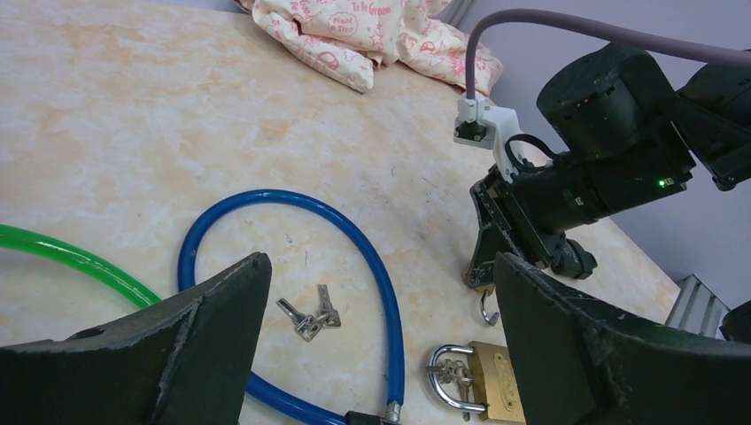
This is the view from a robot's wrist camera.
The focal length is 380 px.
**Find: distance between gripper tips and the padlock. Tell me briefly.**
About 23.6 cm from the padlock.

**Looking at this photo, what's the depth of the key located at 332,322? Answer in a sentence.**
The depth is 31.0 cm.

**If I wanted my jaws lined up with the key located at 332,322, how far would I slide sideways? Tell me briefly.**
Best guess: 4.0 cm left.

